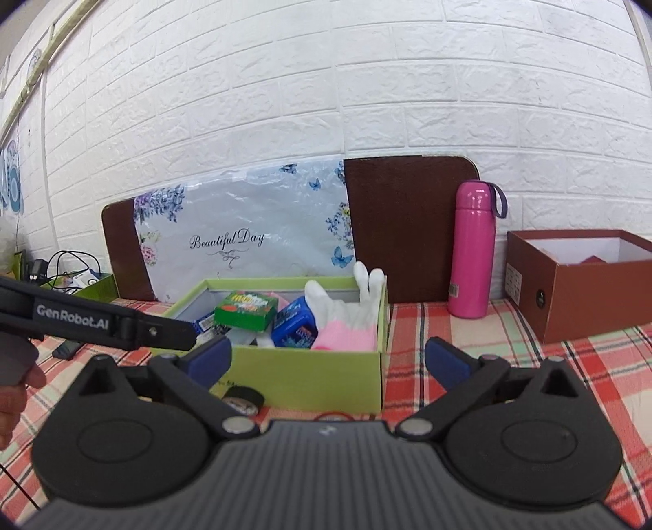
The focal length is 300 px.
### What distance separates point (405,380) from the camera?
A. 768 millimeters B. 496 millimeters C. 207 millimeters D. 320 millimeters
D

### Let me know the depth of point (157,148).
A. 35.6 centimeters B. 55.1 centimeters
B

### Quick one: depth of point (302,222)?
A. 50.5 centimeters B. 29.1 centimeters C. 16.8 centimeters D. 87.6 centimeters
A

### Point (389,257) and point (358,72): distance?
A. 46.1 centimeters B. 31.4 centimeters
B

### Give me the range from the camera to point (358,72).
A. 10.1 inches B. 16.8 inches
B

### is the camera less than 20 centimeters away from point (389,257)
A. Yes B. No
B

